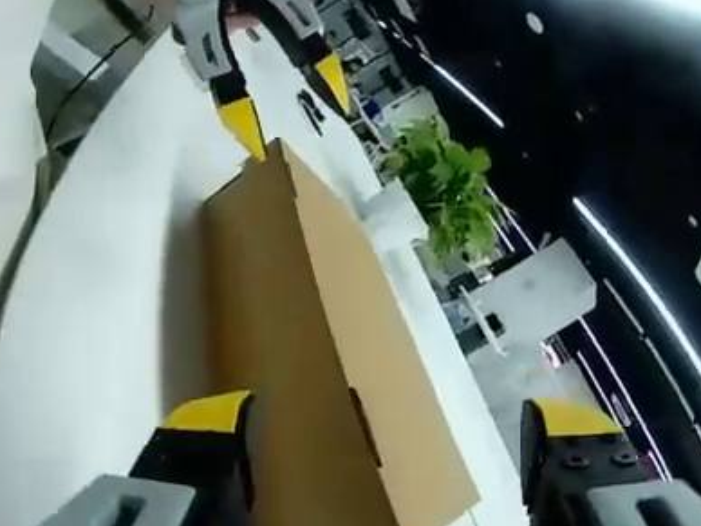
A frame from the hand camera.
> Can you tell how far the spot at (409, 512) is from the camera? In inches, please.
About 6 inches.
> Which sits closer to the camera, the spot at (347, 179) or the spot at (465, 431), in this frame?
The spot at (465, 431), I think.
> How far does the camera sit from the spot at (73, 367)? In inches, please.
It's about 6 inches away.
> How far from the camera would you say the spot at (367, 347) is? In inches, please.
Approximately 9 inches.
